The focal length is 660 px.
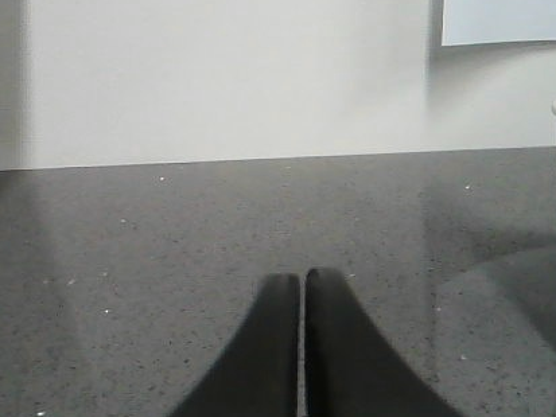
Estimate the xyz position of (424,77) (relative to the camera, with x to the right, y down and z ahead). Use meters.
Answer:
(0.153, -0.136, 0.681)

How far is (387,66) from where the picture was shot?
0.676 meters

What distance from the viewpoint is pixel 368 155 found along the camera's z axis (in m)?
0.693

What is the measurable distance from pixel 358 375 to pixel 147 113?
62.9 cm

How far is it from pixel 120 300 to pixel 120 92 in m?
0.317

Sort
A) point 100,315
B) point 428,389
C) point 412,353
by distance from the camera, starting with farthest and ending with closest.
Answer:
point 100,315, point 412,353, point 428,389

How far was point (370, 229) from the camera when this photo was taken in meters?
0.507

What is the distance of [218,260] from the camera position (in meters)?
0.468

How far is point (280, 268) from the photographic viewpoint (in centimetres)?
45.1

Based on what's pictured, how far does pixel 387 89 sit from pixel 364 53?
1.80 inches

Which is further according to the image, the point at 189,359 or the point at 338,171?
the point at 338,171

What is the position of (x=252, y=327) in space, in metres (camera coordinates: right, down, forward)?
(-0.004, 0.017, 0.096)

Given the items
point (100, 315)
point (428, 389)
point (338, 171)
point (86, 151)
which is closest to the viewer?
point (428, 389)

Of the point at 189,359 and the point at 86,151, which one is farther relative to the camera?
the point at 86,151

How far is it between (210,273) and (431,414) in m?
0.378

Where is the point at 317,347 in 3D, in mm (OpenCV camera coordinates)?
(5, 20, 96)

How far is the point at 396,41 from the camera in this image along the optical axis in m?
0.667

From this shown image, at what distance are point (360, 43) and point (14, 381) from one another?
1.520 feet

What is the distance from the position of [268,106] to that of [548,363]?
422 millimetres

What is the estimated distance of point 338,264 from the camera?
452 mm

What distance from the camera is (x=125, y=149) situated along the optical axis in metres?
0.696

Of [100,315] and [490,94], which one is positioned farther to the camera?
[490,94]

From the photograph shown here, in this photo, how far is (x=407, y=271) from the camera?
439 mm
